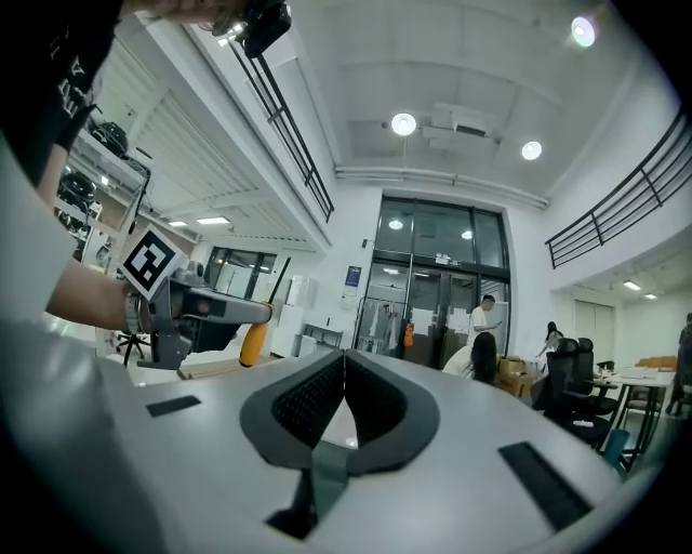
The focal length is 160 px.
**How far is the spot at pixel (361, 295) away from the spot at pixel (367, 228), in m? Return JSON.**
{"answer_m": 1.59}

**Find the depth of the spot at pixel (457, 320). Measure in m. Return JSON.**
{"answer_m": 3.03}

**Find the screwdriver. Give the pixel, then the depth in m. Return JSON.**
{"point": [251, 345], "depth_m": 0.20}

